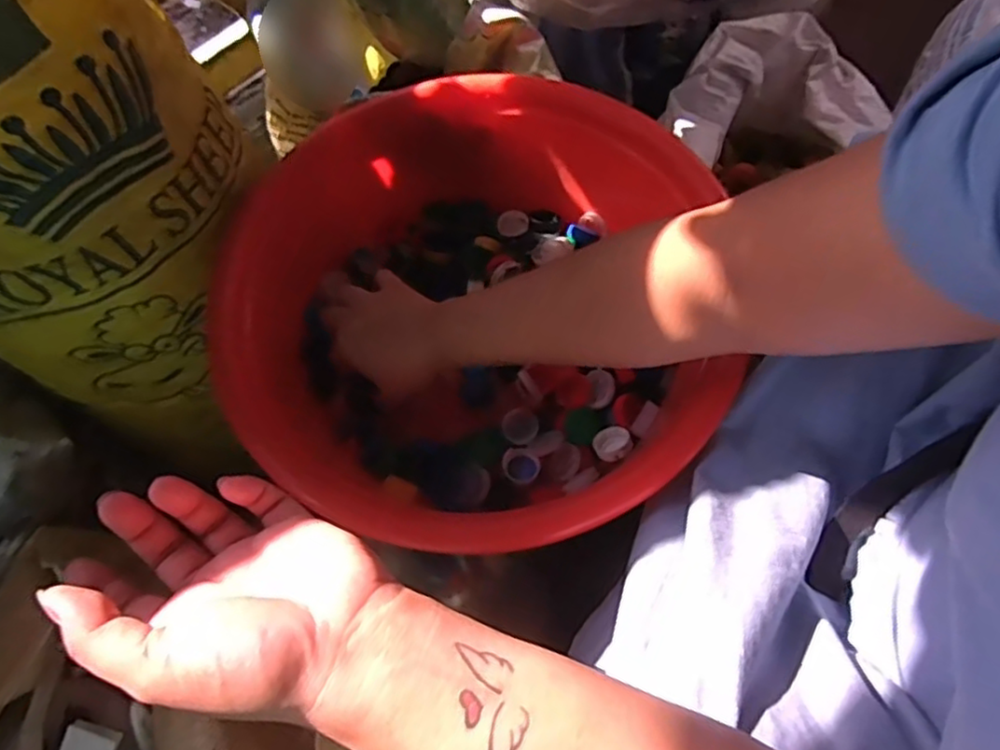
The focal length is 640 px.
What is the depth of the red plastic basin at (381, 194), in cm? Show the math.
Edge pixels: (211, 359), (748, 359)
Real size: about 44.2 cm
Size in the image = 748 - 211 = 537 px
Distance from the camera = focal length * real size / size in the image = 640 * 44.2 / 537 = 52.7 cm
